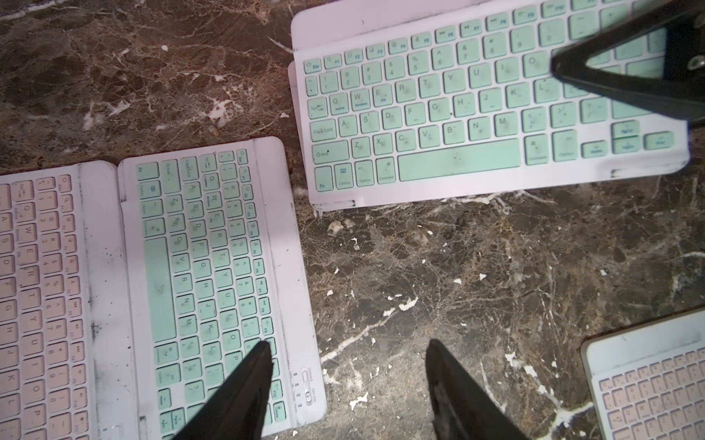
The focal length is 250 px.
Move the end effector until it points at the mint-green keypad @ (534,142) — how far in each direction, sideways and vertical?
Answer:
0.129m right, 0.052m up
Tell me how much farther the gripper must advance to line up with the mint-green keypad @ (534,142).
Answer:
approx. 0.110m
